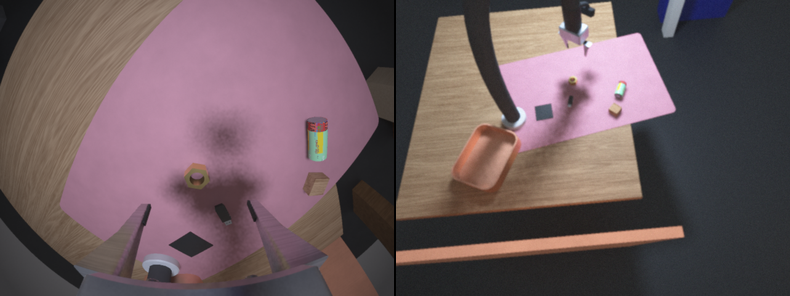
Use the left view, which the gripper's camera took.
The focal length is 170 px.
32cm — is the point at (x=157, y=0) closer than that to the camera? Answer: Yes.
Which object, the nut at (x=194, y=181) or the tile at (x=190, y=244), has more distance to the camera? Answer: The tile.
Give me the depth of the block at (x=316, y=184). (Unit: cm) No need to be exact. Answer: 23cm.
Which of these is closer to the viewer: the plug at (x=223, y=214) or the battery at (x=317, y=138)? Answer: The battery.
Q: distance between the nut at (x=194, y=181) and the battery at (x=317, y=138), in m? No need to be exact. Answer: 0.19m.
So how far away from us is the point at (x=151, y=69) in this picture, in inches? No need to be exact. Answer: 8in.
